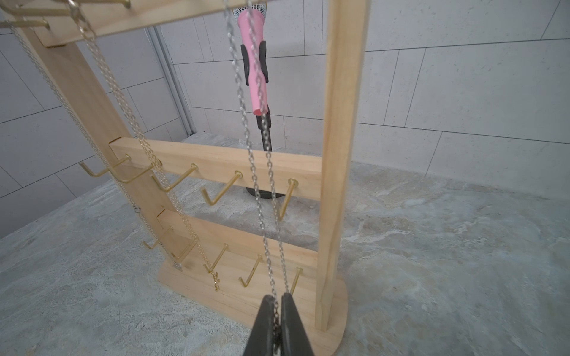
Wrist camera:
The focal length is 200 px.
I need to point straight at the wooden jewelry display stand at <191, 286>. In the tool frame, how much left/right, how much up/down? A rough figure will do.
You'd move 11 centimeters left and 14 centimeters down.

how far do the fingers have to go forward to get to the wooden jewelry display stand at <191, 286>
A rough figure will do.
12 centimeters or so.

